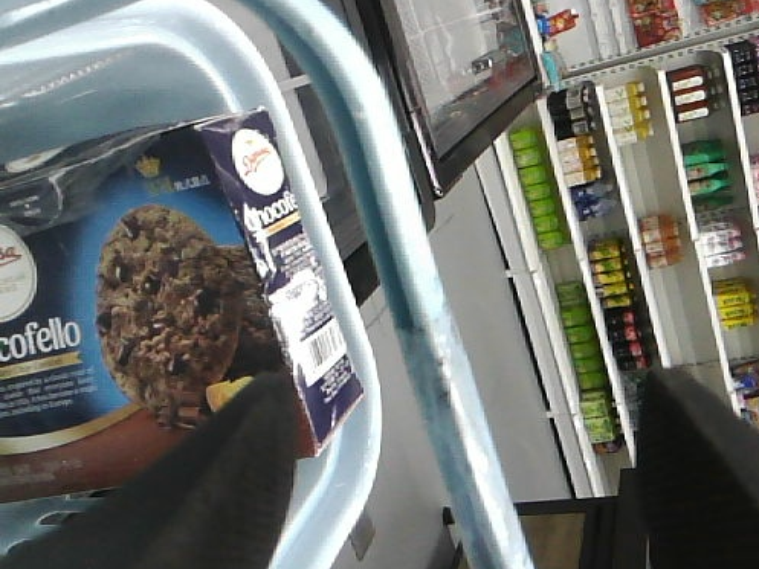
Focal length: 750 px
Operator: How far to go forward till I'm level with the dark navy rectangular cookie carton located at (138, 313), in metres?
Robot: 0.136 metres ahead.
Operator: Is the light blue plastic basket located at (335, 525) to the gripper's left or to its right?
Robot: Left for the light blue plastic basket located at (335, 525).
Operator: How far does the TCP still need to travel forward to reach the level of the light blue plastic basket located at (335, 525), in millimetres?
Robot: Estimated 119 millimetres.
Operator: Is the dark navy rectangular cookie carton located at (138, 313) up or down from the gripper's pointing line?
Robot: To aim directly at the dark navy rectangular cookie carton located at (138, 313), the end effector must shift, in its own frame, down.
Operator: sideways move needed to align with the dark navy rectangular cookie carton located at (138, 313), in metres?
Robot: 0.114 metres to the left.
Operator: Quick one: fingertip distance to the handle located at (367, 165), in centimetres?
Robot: That's about 4.4 centimetres.
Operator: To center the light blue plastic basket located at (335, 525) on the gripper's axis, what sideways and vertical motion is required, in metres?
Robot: In the tool frame, pointing the fingers straight at the light blue plastic basket located at (335, 525) calls for a shift of 0.048 metres to the left and 0.131 metres down.
